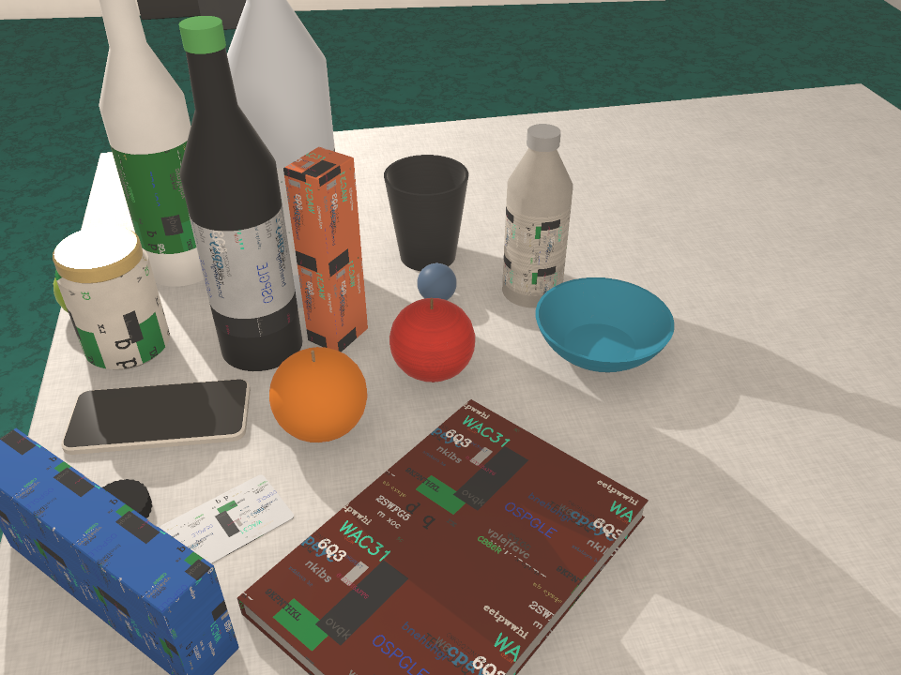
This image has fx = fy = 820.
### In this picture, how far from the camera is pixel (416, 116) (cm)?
Pixel (416, 116) sits about 278.8 centimetres away.

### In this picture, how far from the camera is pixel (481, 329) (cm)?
Pixel (481, 329) sits about 79.8 centimetres away.

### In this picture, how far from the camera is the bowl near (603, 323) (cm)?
The bowl near (603, 323) sits about 79.7 centimetres away.

